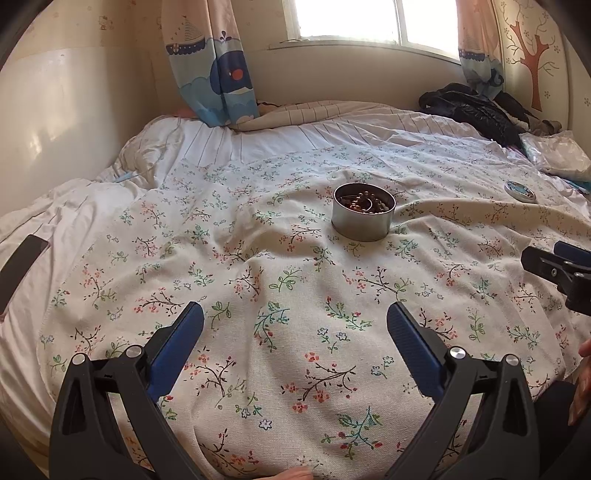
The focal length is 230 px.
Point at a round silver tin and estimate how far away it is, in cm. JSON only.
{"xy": [362, 222], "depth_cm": 31.5}
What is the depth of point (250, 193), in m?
0.459
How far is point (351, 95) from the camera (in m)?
1.005
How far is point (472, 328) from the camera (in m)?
0.165
